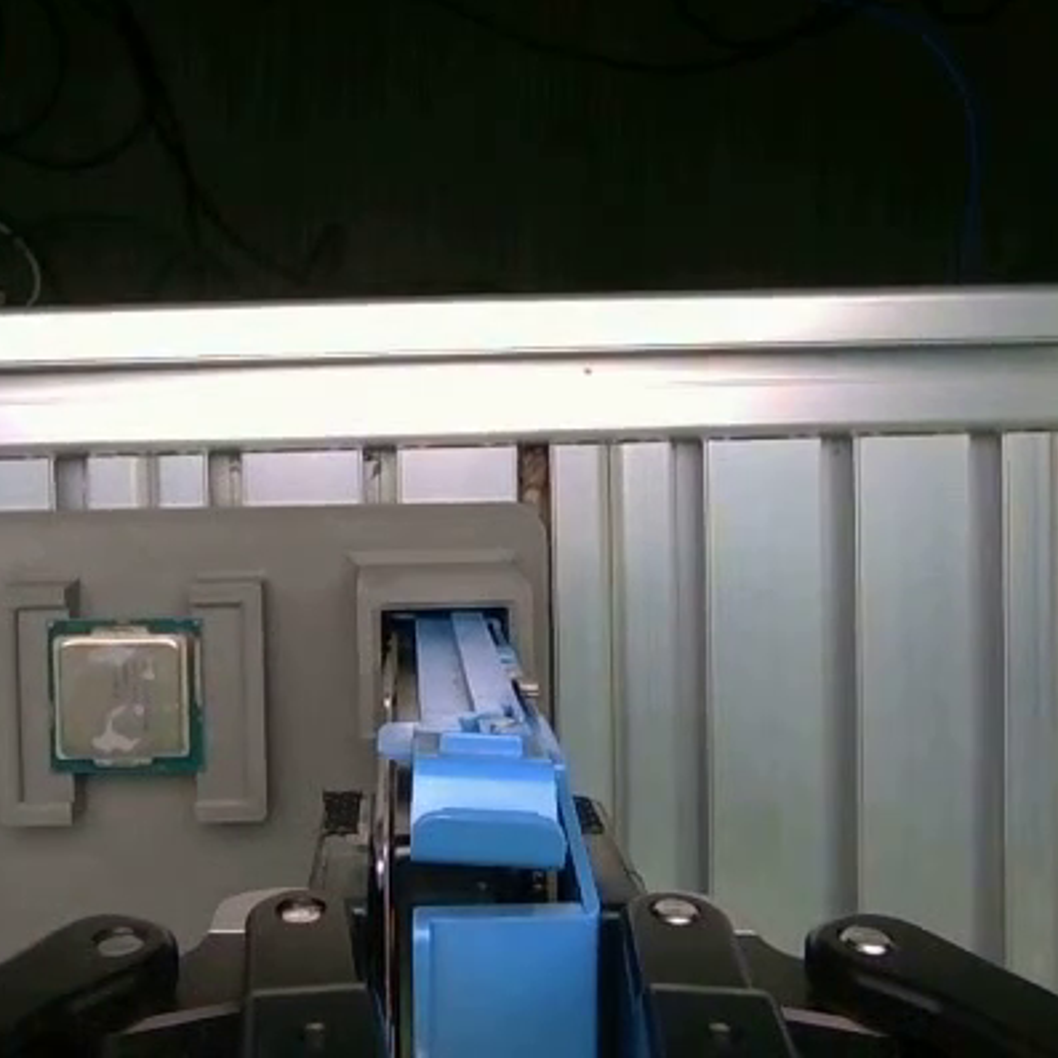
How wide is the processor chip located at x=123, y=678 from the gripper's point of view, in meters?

roughly 0.034 meters

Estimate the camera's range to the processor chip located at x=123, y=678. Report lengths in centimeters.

roughly 25.2 centimeters

